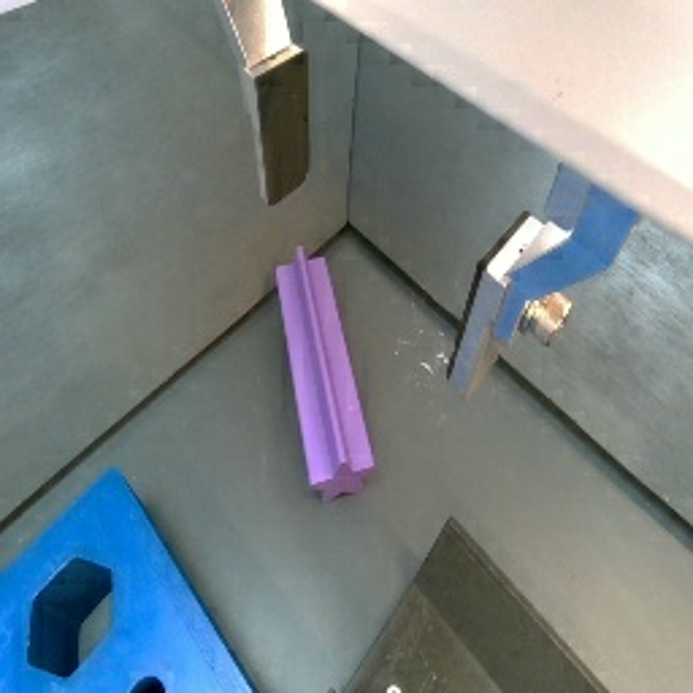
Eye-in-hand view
Input: Check: the point at (669, 299) nearer than 60 cm to camera? Return a boolean.
Output: true
Input: Check: the point at (234, 580) nearer than 37 cm to camera? Return a boolean.
Output: true
Input: Check: the point at (234, 155) nearer than 50 cm to camera? Return a boolean.
Output: true
Input: Check: the point at (453, 253) nearer than 18 cm to camera? Return a boolean.
Output: false
Input: Check: the point at (41, 71) nearer than 60 cm to camera? Return a boolean.
Output: true
Input: Check: the point at (477, 299) nearer than 7.4 cm to camera? Return a boolean.
Output: false
Input: Roughly how far is the point at (669, 299) from the point at (41, 71) in the actual scene? Tell me briefly.
Output: Approximately 43.4 cm.
Input: Determine whether the point at (499, 393) is positioned at a distance of less than 10 cm from the camera. Return a boolean.
Output: false
